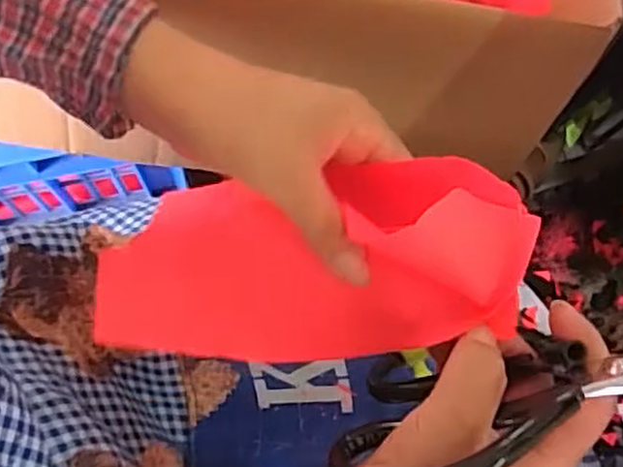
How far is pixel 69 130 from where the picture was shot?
510 millimetres

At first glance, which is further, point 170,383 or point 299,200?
point 170,383

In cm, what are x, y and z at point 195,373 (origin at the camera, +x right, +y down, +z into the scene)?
(-7.5, 9.0, 46.3)

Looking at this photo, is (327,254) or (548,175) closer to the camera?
(327,254)

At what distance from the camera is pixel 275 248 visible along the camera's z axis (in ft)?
1.137

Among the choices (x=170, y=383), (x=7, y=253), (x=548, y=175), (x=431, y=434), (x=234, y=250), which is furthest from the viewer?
(x=548, y=175)

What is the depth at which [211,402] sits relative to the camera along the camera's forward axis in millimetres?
474

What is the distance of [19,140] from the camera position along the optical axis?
1.684ft

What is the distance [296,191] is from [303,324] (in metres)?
0.069

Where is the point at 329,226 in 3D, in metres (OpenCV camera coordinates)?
(0.008, -0.003, 0.319)

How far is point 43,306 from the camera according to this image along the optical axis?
44.4 cm

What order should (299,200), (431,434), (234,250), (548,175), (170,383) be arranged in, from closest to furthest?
(431,434), (299,200), (234,250), (170,383), (548,175)

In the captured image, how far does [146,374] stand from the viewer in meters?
0.465

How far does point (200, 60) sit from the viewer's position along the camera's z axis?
0.306 m

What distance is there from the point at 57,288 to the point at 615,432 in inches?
34.90

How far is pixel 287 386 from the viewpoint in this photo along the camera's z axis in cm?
46.8

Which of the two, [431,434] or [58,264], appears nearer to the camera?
[431,434]

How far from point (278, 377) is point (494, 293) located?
193 millimetres

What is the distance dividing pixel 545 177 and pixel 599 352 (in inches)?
26.69

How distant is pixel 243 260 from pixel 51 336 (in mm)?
161

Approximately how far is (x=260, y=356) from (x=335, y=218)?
0.076 meters

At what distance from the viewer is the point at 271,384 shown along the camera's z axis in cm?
47.0

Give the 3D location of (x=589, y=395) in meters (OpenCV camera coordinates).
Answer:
(0.109, 0.064, 0.285)
